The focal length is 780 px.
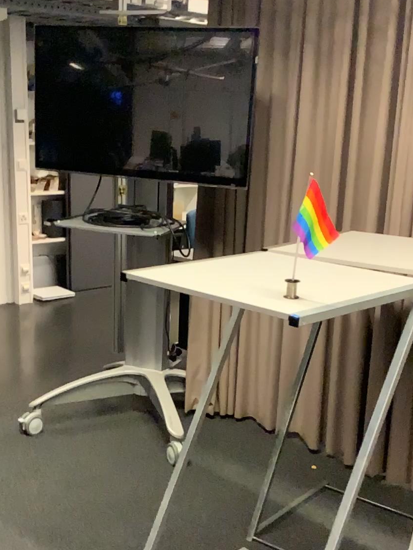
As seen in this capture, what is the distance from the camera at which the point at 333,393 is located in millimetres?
3369

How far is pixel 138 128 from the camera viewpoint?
11.8ft

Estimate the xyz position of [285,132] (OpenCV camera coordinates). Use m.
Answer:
(0.36, -0.65, 3.66)

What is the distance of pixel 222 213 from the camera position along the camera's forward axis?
150 inches

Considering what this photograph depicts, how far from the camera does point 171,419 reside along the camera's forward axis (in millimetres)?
3372

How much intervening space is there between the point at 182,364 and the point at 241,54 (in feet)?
5.03

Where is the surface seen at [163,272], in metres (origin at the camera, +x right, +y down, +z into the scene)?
(-0.11, -0.01, 2.09)

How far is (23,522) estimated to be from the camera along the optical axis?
2.88m

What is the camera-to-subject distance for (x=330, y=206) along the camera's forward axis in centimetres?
347

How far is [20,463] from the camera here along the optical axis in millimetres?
3370

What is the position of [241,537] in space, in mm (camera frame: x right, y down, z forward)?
(129, 964, 2827)

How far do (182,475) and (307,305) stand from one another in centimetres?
172

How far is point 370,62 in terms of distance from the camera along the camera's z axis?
323 cm

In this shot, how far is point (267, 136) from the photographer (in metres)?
3.77
